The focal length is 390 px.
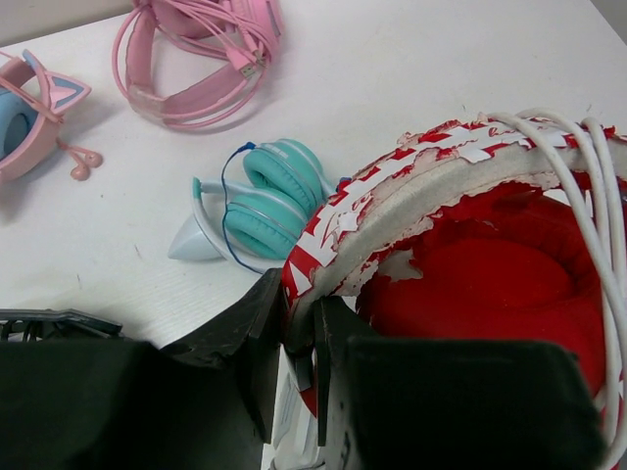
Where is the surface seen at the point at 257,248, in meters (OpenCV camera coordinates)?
(-0.054, 0.009, 0.371)

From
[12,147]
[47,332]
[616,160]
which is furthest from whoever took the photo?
[12,147]

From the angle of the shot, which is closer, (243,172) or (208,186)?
(208,186)

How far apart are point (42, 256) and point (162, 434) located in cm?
45.0

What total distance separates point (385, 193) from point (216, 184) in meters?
0.303

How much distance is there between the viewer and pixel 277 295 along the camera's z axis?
0.123m

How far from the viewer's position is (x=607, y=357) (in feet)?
0.339

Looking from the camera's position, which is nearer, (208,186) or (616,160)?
(616,160)

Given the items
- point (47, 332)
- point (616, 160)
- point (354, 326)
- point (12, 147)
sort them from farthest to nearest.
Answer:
point (12, 147) → point (47, 332) → point (616, 160) → point (354, 326)

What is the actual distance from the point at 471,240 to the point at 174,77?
0.464 meters

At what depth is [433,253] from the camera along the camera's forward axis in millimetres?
124

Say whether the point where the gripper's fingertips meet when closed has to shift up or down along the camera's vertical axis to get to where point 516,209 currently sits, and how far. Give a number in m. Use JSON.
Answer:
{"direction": "up", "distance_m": 0.026}

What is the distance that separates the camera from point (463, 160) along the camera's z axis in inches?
4.04

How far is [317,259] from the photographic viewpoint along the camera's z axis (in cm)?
11.0

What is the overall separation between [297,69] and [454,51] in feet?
0.727

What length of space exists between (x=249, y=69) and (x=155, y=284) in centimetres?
24.9

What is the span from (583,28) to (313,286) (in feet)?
2.244

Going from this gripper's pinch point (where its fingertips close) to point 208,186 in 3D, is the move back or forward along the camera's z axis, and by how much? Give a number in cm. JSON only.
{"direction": "forward", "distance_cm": 23.4}

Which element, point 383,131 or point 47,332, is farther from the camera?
point 383,131

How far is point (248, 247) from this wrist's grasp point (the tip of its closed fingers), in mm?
232

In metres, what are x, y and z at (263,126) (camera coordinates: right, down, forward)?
(-0.062, -0.136, 0.469)

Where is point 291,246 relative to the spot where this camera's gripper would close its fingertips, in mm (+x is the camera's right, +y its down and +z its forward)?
(-15, -9, 212)

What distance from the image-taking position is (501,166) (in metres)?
0.104

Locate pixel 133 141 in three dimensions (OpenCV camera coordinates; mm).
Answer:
(-211, -114, 448)

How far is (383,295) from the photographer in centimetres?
11.9

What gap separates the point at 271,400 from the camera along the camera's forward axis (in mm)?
112

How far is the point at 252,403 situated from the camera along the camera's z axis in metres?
0.077
